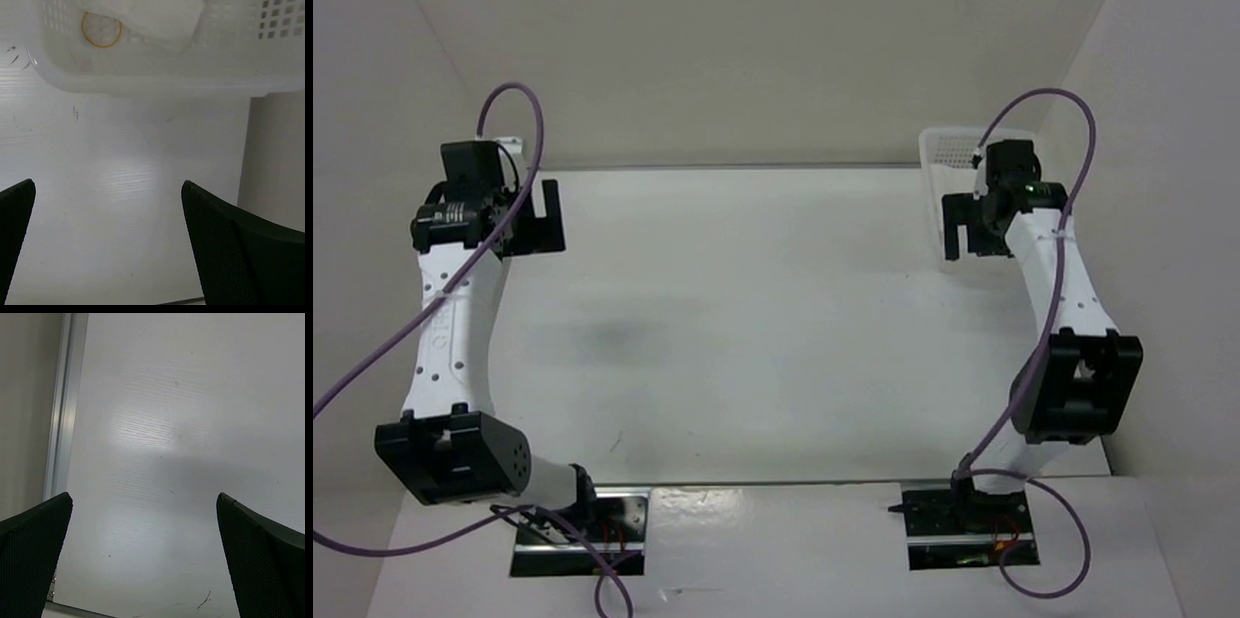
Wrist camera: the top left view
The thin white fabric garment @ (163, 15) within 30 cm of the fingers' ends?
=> Yes
